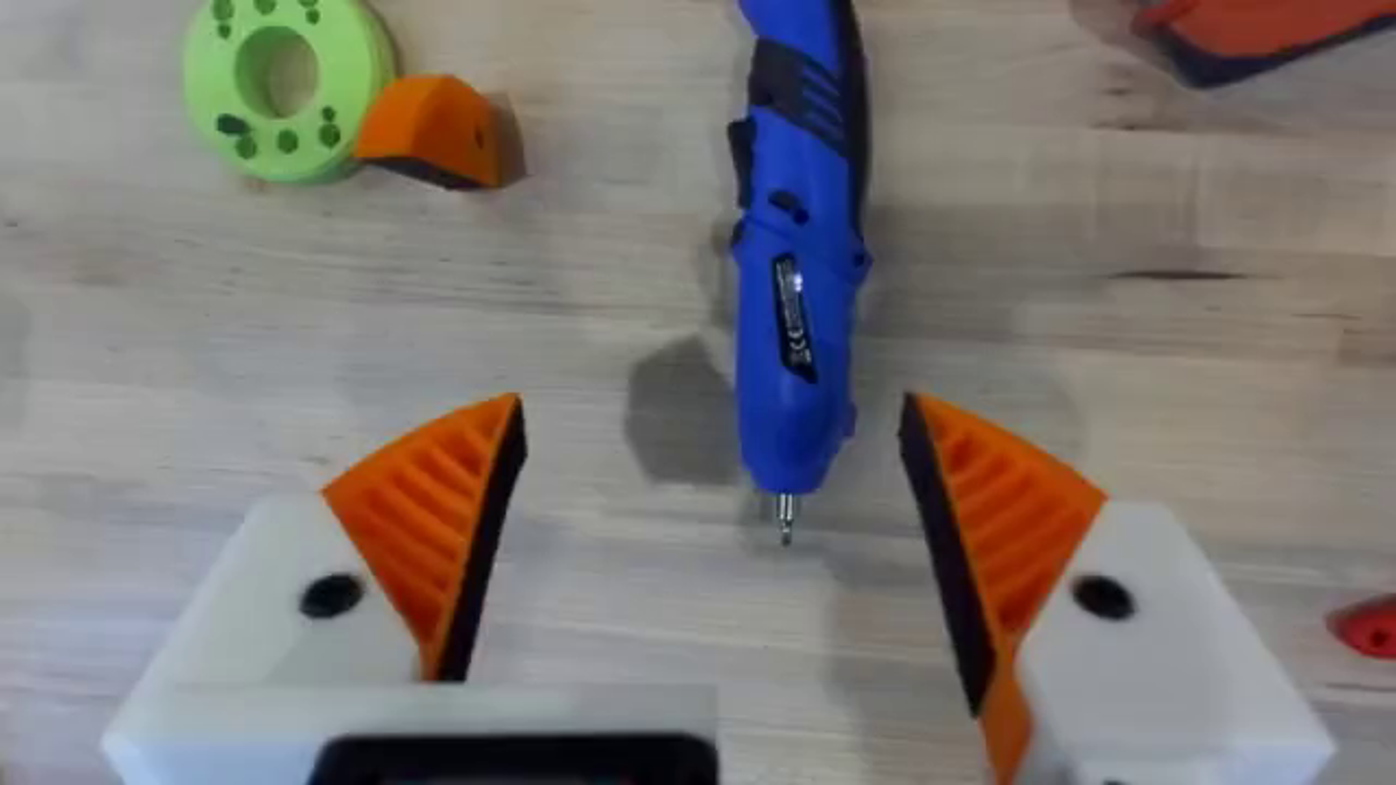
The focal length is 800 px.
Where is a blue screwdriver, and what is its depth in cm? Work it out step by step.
Position in the image: (797, 138)
Opposite edges: (740, 272), (867, 272)
Apparent size = 867 - 740 = 127 px
True size ≈ 5.0 cm
Distance = focal length * true size / apparent size = 800 * 5.0 / 127 = 31.5 cm
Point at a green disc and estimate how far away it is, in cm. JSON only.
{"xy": [293, 149], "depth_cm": 34.1}
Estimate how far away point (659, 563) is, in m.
0.368
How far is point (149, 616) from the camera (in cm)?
39.1
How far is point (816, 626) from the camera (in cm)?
36.5
